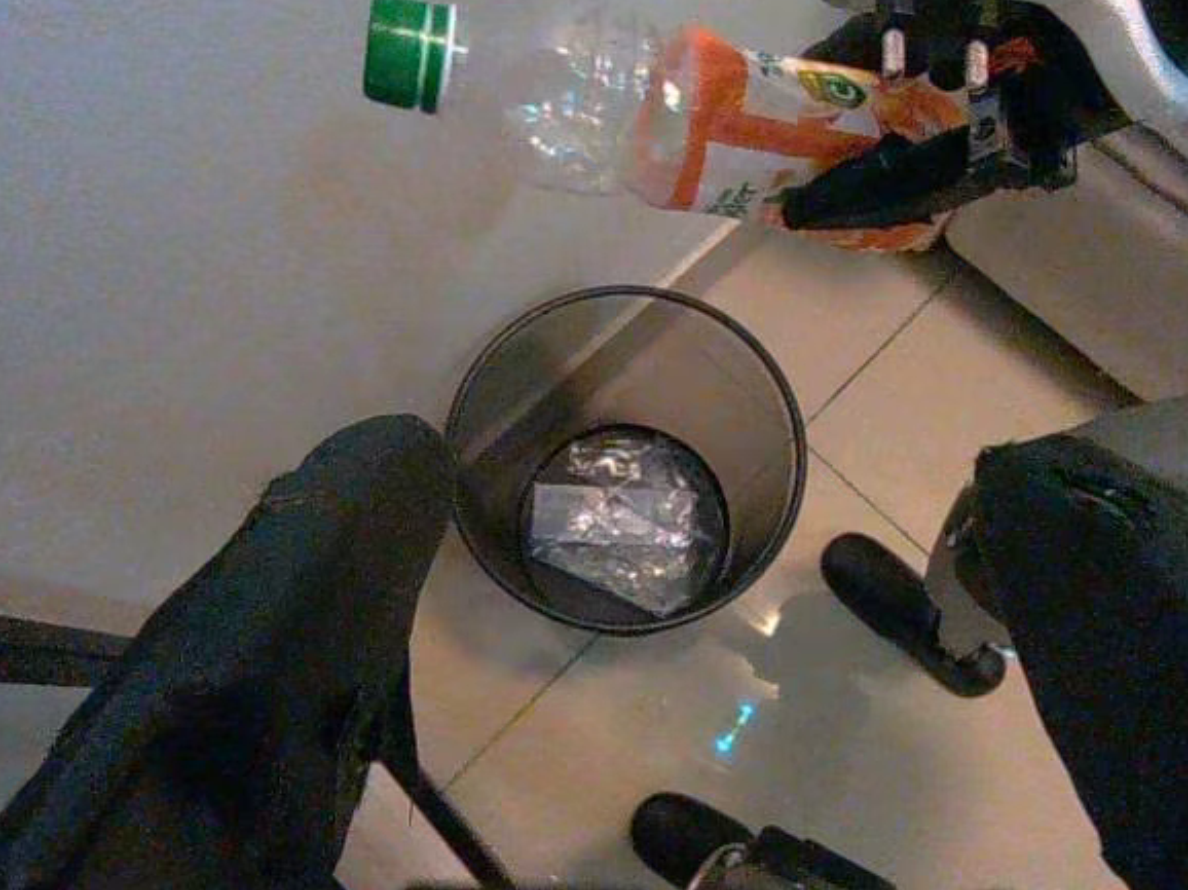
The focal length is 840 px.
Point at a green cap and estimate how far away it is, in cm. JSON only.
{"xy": [412, 50], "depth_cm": 21.6}
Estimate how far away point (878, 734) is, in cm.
74.2
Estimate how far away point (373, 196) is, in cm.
42.4
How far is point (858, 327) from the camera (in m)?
0.831
